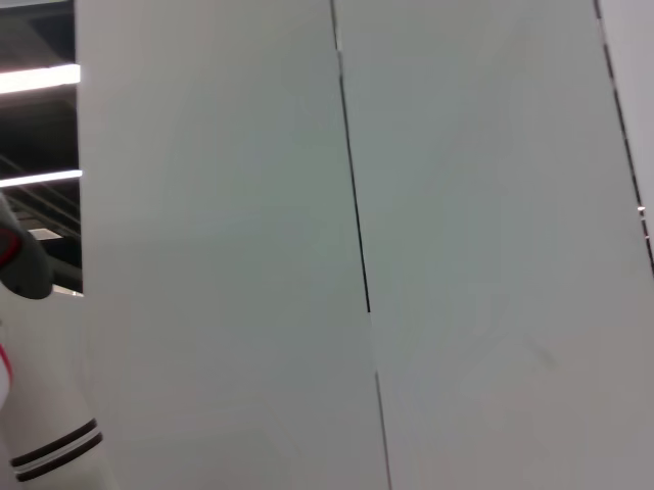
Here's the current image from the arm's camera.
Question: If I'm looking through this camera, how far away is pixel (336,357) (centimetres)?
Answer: 82.8 cm

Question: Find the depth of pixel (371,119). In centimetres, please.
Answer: 89.4 cm

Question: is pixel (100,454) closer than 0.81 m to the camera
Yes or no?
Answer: yes

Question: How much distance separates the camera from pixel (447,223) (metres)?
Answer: 0.864 m

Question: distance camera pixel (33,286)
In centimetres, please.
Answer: 48.0 cm

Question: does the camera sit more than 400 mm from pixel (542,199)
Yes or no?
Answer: yes

